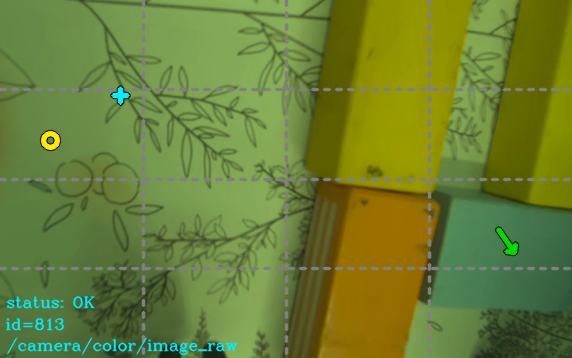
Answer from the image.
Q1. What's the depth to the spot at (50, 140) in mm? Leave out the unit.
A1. 79

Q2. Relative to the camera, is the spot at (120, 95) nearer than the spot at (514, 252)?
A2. Yes

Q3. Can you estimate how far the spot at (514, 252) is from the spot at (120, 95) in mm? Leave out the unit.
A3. 113

